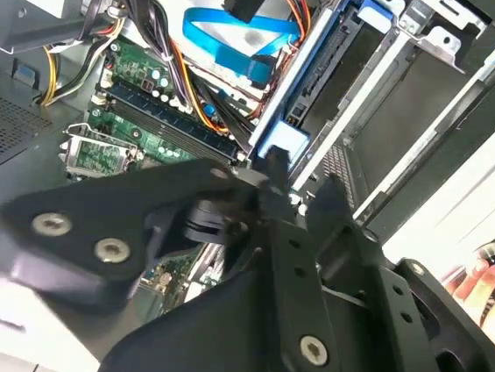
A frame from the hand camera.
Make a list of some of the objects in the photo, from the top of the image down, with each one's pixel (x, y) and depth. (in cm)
green motherboard: [126, 60], 32.4 cm
black RAM module: [131, 104], 32.2 cm
green motherboard: [156, 151], 37.1 cm
green motherboard: [169, 277], 44.1 cm

